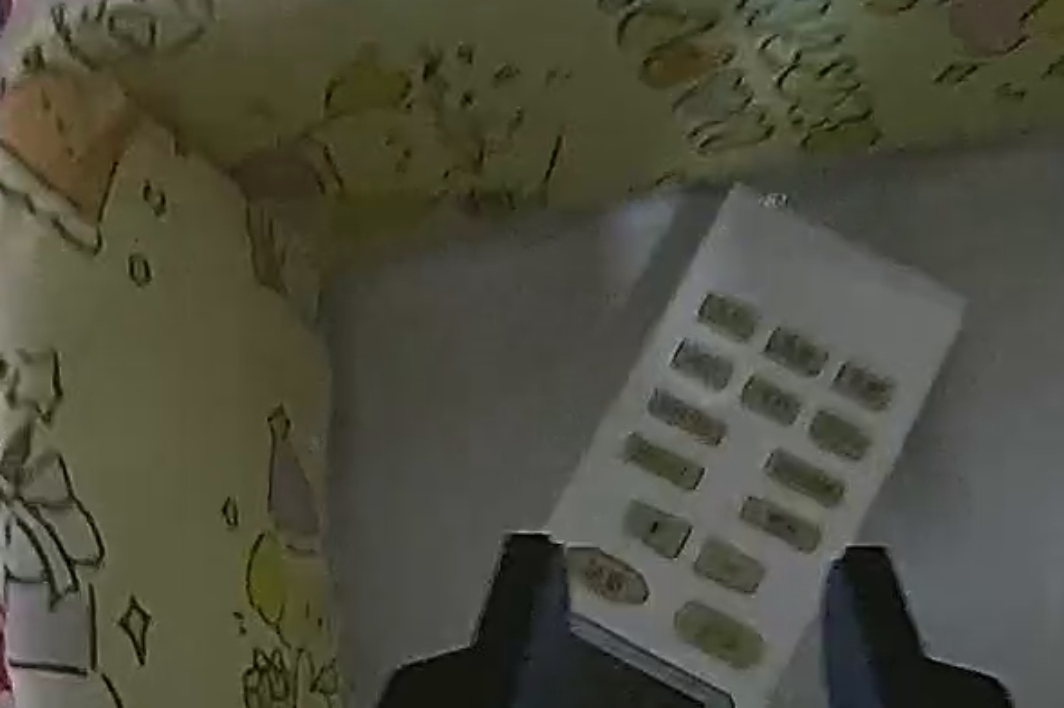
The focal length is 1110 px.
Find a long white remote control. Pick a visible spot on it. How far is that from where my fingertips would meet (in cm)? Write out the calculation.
Where the fingertips would meet: pixel (680, 573), depth ~ 13.1 cm
Long white remote control: pixel (718, 493), depth ~ 16.8 cm
Forward = object depth - fingertip depth = 16.8 - 13.1 = 3.7 cm
Right of the fingertips ~ 0.6 cm
Down from the fingertips ~ -0.3 cm
Total distance = sqrt(forward**2 + right**2 + down**2) = sqrt(3.7**2 + 0.6**2 + (-0.3)**2) = 3.8 cm
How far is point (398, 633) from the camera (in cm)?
17.8
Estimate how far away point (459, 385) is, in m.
0.189
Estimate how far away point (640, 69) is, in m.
0.145
